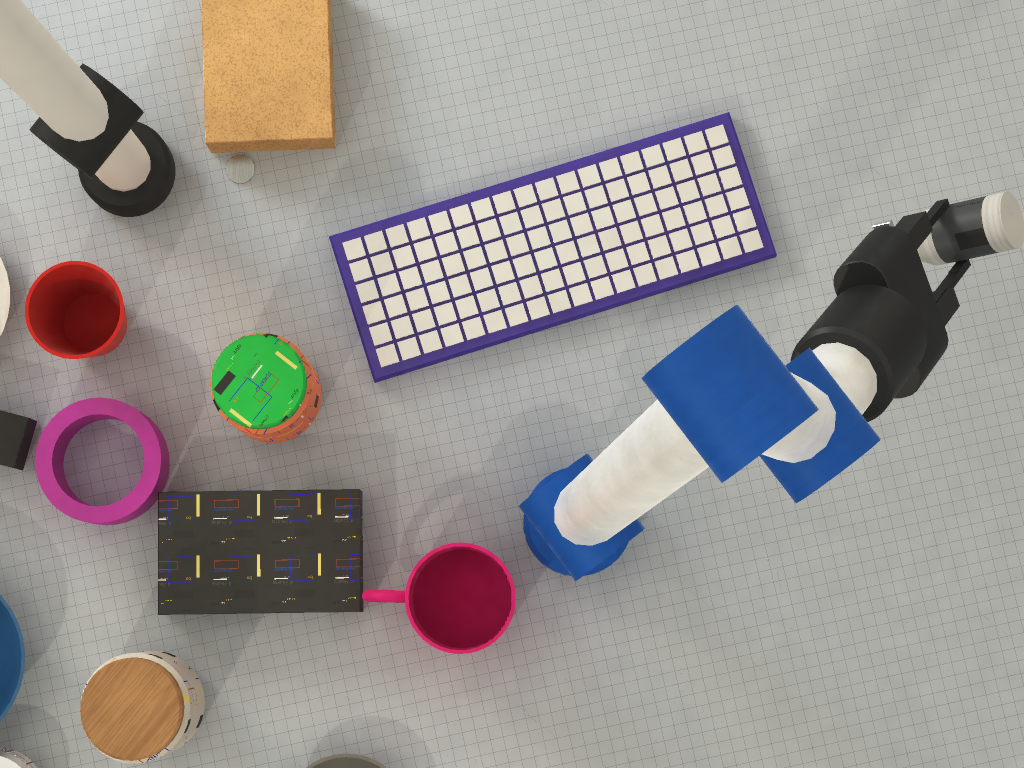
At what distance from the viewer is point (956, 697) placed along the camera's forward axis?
1832 mm

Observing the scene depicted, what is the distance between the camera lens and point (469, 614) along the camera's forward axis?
6.010 feet

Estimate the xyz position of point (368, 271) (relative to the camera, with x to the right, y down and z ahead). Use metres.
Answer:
(-0.121, -0.095, 1.848)

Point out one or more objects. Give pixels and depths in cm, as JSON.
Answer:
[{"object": "jar", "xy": [265, 388], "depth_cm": 173.2}, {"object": "coin", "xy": [240, 169], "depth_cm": 187.1}]

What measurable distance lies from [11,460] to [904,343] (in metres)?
0.76

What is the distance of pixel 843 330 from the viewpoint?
4.777 ft

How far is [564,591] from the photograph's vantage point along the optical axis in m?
1.84

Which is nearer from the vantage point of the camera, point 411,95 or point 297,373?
point 297,373

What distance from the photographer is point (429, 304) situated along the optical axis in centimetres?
184.8

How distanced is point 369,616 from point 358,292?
0.895 feet

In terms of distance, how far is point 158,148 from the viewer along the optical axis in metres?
1.84

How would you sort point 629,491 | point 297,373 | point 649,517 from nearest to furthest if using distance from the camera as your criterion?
point 629,491 → point 297,373 → point 649,517

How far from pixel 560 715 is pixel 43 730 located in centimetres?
43.1

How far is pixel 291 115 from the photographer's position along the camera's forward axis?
1.83m

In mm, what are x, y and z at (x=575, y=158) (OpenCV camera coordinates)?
(54, -193, 1876)

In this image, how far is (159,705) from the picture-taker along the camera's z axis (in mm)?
1713

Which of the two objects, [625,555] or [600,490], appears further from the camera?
[625,555]

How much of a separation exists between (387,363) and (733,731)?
1.387ft
